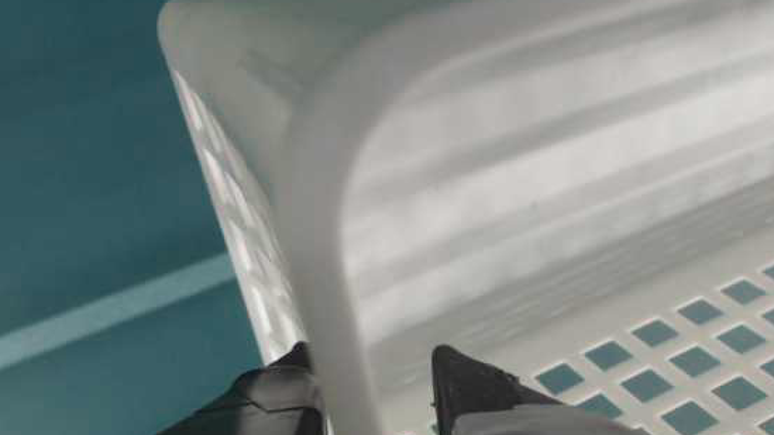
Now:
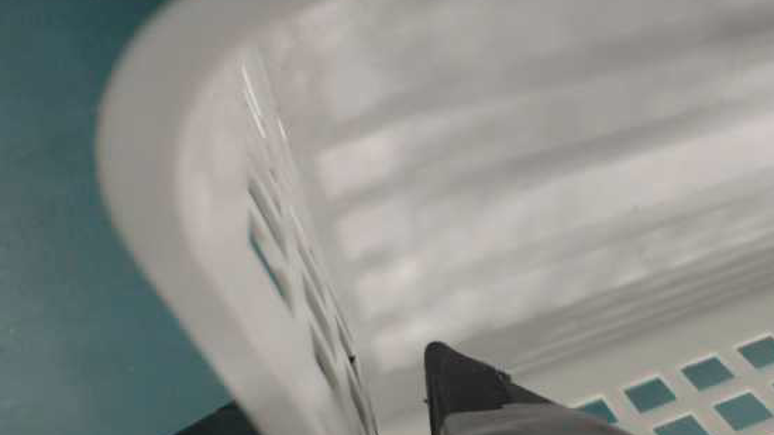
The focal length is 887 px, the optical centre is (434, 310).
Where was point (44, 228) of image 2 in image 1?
out of view
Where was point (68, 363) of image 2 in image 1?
out of view
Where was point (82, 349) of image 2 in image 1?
out of view
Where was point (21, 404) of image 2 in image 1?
out of view
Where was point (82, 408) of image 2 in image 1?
out of view
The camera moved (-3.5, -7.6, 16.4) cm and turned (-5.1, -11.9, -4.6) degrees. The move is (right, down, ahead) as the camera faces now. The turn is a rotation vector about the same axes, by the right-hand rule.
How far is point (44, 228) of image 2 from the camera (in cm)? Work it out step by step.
Same point in image 1: out of view, so can't triangulate
Estimated depth: about 20.1 cm
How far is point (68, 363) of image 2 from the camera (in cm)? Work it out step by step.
Same point in image 1: out of view, so can't triangulate
Estimated depth: about 21.5 cm
